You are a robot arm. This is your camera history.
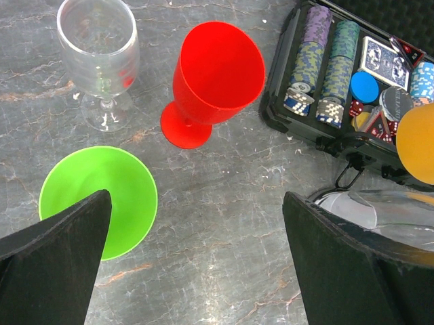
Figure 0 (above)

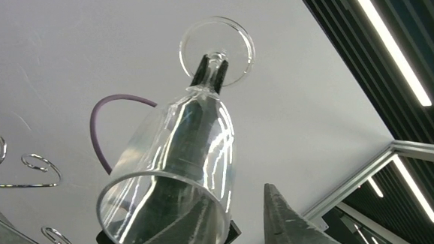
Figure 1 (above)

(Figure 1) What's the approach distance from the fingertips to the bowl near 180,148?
1.5 cm
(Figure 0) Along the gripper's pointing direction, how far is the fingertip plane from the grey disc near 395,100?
27.6 cm
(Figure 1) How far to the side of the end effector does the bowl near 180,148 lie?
left 2.9 cm
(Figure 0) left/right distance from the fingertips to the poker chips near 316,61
right 16.6 cm
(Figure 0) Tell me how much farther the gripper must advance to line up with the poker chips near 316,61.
29.1 cm
